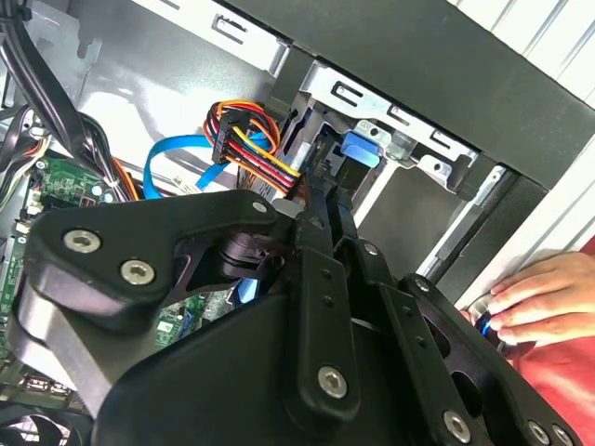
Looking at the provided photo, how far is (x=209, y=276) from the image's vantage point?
4.37 inches

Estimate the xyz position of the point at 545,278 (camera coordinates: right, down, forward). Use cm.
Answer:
(26.7, 6.2, 39.1)

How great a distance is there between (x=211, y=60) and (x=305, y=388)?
0.897 feet

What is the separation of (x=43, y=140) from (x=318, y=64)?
22.0 cm

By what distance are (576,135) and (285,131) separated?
136 millimetres

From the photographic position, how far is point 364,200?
17.7 cm

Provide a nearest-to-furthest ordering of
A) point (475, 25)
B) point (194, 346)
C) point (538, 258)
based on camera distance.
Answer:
point (194, 346), point (475, 25), point (538, 258)

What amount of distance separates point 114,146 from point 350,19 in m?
0.244

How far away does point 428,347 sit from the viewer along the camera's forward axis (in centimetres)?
8.7

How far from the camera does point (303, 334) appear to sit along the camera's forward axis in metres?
0.073

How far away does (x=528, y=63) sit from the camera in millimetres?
138

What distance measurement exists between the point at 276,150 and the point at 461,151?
0.330ft

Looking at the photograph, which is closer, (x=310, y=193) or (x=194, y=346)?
(x=194, y=346)

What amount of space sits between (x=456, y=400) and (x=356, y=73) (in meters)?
0.106

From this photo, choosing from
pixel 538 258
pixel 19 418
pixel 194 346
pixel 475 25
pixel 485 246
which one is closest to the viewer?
pixel 194 346

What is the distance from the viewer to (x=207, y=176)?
0.256 metres

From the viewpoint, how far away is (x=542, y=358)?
0.504m

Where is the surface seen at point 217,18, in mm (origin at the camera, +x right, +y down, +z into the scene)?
(-26, -67, 121)

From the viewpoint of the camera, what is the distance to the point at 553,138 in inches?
6.01

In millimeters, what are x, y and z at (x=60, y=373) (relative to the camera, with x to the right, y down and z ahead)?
(-49, 32, 76)

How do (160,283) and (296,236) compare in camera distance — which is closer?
(160,283)

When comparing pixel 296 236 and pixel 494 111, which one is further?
pixel 494 111

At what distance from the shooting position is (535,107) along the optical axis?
0.478 ft
